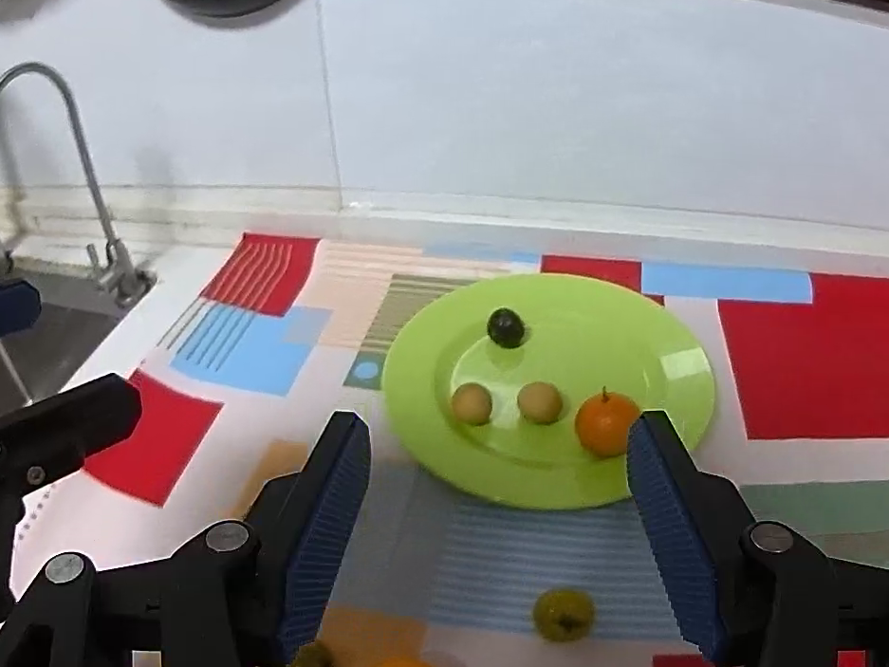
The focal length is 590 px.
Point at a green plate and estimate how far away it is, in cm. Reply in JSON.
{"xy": [592, 335], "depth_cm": 42.6}
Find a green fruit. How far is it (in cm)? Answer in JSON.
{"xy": [561, 613], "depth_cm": 23.1}
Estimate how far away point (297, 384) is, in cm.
39.0
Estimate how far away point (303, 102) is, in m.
0.475
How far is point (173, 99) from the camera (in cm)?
48.7
